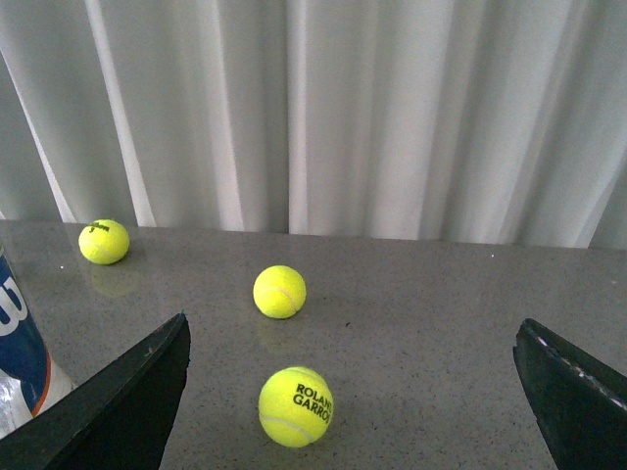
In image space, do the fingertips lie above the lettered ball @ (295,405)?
Yes
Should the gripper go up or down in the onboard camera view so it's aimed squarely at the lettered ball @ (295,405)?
Down
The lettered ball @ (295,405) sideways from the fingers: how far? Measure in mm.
24 mm to the left
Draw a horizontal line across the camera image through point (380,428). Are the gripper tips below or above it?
Above
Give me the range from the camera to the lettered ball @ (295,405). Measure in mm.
About 330 mm
